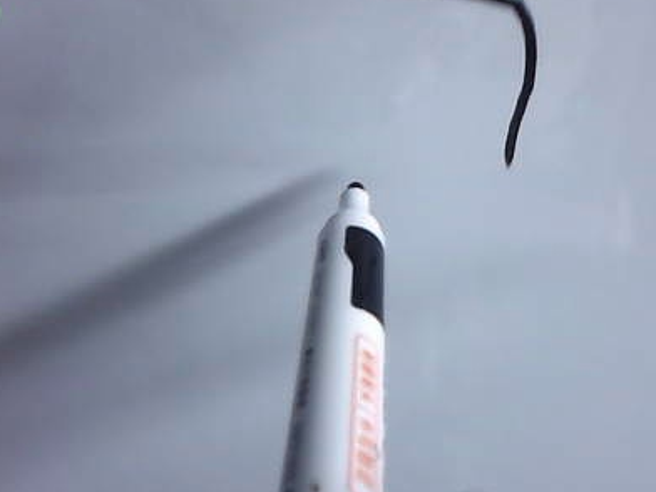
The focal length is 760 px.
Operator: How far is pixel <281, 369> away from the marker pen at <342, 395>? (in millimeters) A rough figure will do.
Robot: 142
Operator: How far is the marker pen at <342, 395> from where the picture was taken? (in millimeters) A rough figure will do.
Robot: 116
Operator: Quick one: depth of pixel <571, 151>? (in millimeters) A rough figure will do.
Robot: 194
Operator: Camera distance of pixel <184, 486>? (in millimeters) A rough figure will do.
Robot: 284
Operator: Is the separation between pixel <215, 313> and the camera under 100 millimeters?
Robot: No.
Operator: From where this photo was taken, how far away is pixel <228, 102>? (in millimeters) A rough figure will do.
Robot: 210
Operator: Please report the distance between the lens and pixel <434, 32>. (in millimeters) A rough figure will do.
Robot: 184
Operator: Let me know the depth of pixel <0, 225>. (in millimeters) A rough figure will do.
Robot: 249
